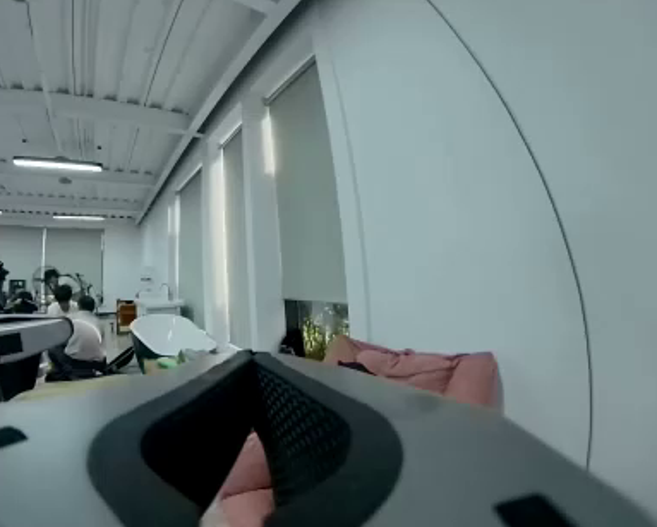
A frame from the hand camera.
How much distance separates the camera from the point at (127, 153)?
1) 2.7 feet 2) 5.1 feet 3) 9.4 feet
3
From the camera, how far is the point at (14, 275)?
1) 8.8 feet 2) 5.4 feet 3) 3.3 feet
1
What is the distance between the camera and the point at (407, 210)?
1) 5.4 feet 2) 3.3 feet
2
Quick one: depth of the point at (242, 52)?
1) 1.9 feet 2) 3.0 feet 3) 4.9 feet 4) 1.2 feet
3
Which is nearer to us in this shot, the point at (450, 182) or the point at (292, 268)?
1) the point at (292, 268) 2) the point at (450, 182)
2
